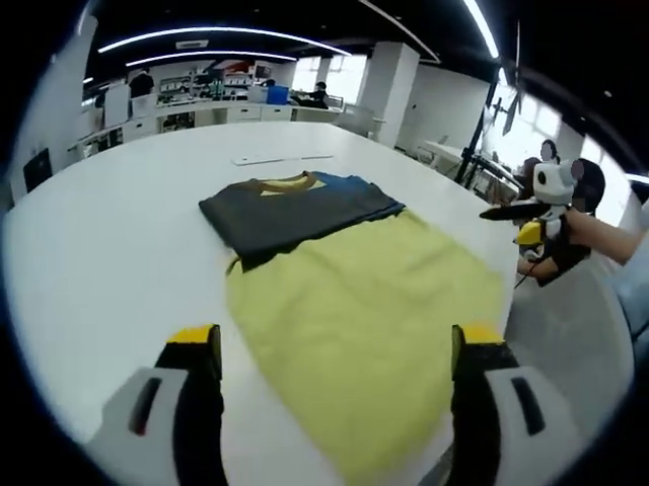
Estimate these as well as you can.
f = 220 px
Prompt: How far is the yellow sheet seen at (355,304) from me, looking through this camera, in inches?
Response: 8.1

Prompt: how far away is the thin pale strip seen at (284,159) from the camera in this shot
Report lengths in inches.
Response: 19.7

Prompt: what is distance of the folded dark grey garment seen at (294,210) to the camera
Report lengths in inches.
Response: 12.1

Prompt: Can you estimate how far the thin pale strip seen at (284,159) is from the spot at pixel (447,122), in inches?
Response: 190.3

